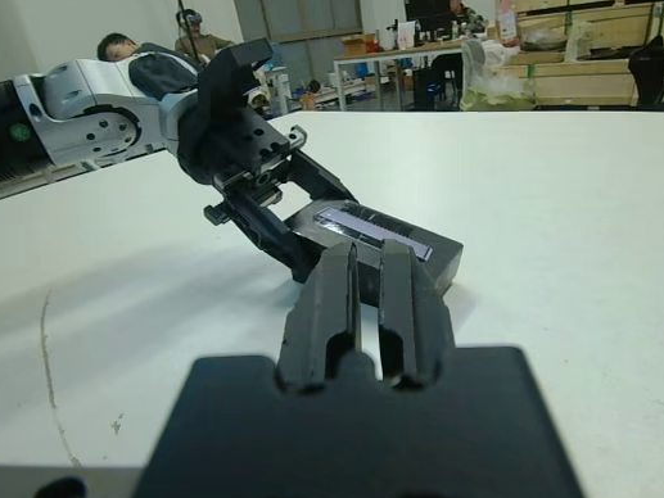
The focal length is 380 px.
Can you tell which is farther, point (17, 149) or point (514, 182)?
point (514, 182)

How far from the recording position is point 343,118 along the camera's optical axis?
85.2 centimetres

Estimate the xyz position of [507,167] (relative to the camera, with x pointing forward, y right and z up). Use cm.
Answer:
(42.8, 20.4, 9.5)

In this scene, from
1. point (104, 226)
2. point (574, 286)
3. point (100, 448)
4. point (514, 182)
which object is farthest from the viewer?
point (104, 226)

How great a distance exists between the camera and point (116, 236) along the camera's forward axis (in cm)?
43.5

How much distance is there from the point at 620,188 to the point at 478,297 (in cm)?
21.5

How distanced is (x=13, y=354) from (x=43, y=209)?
39.2cm

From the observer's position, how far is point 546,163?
41.9 centimetres

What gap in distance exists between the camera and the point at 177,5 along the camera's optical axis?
3502 mm

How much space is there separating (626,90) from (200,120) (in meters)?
2.546

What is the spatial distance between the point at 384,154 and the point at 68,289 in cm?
41.3

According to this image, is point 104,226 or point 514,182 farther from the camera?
point 104,226

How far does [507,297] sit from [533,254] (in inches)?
2.23

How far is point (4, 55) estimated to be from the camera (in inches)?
109.34

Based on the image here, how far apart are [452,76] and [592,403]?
12.546ft

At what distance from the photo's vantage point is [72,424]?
7.94 inches

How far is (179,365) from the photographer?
0.227 meters

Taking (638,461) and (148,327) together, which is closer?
(638,461)

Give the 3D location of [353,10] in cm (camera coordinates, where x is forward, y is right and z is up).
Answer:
(495.5, 28.6, 301.7)

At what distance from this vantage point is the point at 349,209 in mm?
276

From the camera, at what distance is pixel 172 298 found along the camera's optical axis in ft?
0.976

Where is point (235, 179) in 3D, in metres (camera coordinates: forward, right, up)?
(0.271, -0.065, 0.048)

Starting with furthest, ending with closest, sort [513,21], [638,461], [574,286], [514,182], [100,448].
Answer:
[513,21], [514,182], [574,286], [100,448], [638,461]
